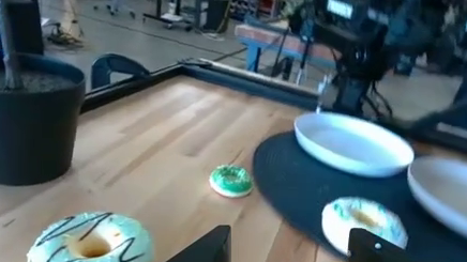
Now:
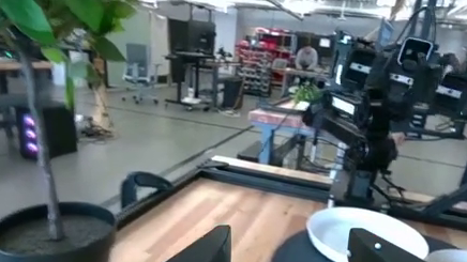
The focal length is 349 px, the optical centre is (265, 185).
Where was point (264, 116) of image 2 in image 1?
[251, 31]
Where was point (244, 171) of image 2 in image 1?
[229, 72]
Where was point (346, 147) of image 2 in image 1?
[339, 55]
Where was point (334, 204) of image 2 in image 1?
[323, 111]
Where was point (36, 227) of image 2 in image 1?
out of view
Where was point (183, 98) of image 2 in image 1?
[163, 14]
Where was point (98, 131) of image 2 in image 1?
[67, 39]
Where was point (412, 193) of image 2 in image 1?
[401, 112]
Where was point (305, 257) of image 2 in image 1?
[291, 153]
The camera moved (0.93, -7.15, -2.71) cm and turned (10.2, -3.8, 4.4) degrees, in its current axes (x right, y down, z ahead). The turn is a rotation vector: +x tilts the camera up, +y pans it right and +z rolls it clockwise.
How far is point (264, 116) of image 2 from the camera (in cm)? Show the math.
In image 1: (251, 31)
Lens distortion: small
With the camera's turn undone = (251, 31) rotated by (-10.2, 3.8, -4.4) degrees = (266, 101)
Disparity in y = 101 - 116 = -15 px
Pixels from centre = 101 - 185 = -84 px
Depth = (focal length * move down - pixels from centre * move ahead) / disparity = (349 * (-7.15) - (-84) * (-2.71)) / (-15) = (-2495.35 - 227.64) / (-15) = -2722.99 / (-15) = 181.5 cm
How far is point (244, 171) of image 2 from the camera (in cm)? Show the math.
In image 1: (229, 72)
Lens distortion: small
With the camera's turn undone = (229, 72) rotated by (-10.2, 3.8, -4.4) degrees = (247, 140)
Disparity in y = 140 - 171 = -31 px
Pixels from centre = 140 - 185 = -45 px
Depth = (focal length * move down - pixels from centre * move ahead) / disparity = (349 * (-7.15) - (-45) * (-2.71)) / (-31) = (-2495.35 - 121.95) / (-31) = -2617.3 / (-31) = 84.4 cm
